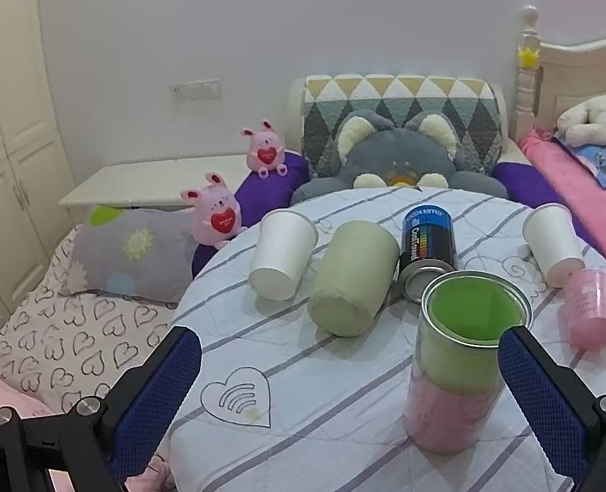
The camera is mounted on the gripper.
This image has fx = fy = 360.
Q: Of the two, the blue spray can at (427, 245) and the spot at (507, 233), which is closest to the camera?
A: The blue spray can at (427, 245) is in front.
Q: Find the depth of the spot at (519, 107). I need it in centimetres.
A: Its depth is about 105.7 cm.
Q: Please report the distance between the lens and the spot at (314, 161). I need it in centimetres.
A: 113.2 cm or so.
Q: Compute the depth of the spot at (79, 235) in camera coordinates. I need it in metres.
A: 1.149 m from the camera.
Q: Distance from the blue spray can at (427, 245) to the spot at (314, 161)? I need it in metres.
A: My estimate is 0.835 m.
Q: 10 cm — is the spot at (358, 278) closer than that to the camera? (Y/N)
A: N
